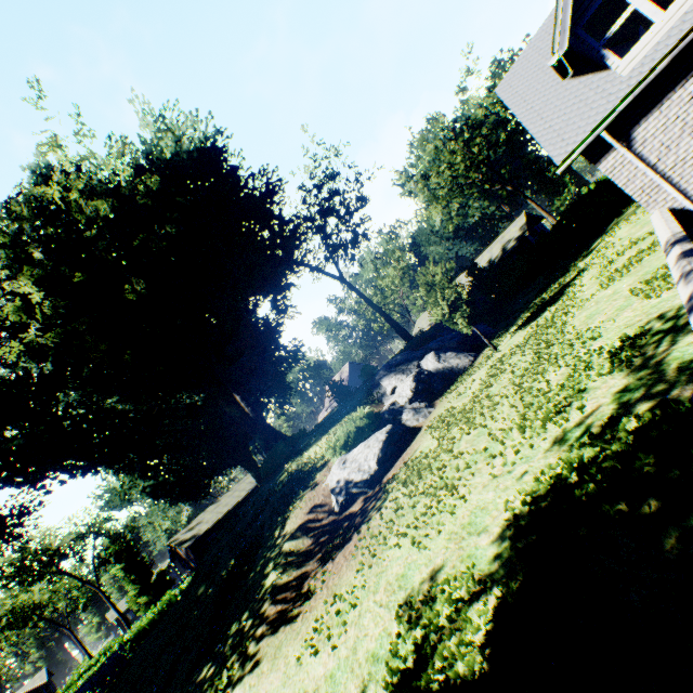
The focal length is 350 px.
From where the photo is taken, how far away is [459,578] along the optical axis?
14.2ft

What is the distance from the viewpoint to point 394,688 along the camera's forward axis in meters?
3.76

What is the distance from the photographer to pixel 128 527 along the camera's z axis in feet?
170

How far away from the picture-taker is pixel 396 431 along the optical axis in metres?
13.7

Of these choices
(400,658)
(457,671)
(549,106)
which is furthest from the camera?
(549,106)

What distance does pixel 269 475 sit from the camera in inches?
902

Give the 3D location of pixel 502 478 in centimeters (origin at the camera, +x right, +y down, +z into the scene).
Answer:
(258, 217, 570)

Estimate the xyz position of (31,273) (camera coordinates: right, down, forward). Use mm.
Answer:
(-17745, -4123, 19547)

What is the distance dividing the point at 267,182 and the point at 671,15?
23.3 metres

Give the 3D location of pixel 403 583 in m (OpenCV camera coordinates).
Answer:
(0.88, 3.66, 5.36)

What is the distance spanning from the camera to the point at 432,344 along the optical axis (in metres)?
21.0

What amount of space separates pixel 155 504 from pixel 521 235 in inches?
1905

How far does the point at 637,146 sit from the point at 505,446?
335 inches

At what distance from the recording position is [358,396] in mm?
20859

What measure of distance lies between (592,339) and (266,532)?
1340 centimetres

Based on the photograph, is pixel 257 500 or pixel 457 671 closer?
pixel 457 671

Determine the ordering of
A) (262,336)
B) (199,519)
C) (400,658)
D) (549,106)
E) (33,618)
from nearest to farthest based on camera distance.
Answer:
(400,658) < (549,106) < (262,336) < (199,519) < (33,618)

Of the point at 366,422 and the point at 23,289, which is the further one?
the point at 23,289

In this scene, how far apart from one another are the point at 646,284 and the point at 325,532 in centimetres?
1084

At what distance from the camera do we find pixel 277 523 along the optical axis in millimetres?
13883

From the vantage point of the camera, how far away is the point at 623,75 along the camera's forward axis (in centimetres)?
856

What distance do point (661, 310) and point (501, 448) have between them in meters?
3.79

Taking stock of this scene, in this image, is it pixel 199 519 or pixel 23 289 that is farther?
pixel 199 519
